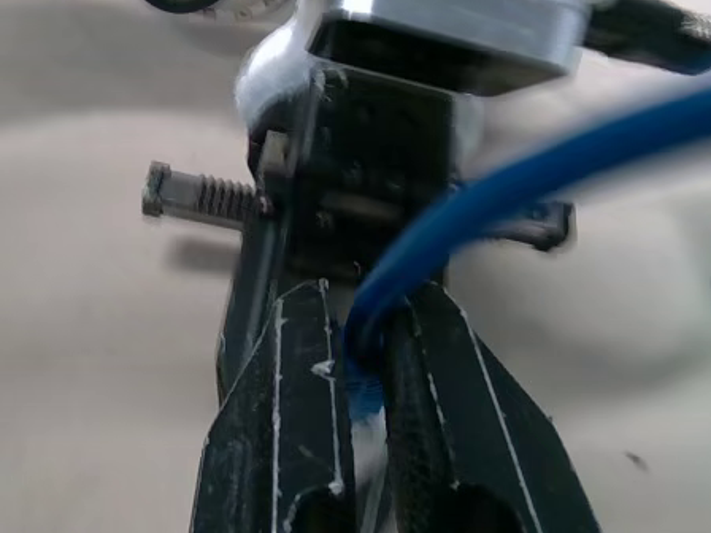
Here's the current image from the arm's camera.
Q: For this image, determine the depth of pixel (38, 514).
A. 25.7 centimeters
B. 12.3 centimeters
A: B
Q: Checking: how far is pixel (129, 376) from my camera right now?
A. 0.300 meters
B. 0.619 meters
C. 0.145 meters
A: C
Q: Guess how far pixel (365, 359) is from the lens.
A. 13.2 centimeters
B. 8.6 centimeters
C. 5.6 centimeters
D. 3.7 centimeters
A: B
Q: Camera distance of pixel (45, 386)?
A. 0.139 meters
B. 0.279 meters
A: A
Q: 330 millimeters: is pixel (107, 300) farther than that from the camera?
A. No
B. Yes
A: A
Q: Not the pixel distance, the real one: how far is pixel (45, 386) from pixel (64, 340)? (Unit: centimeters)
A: 1.2 centimeters
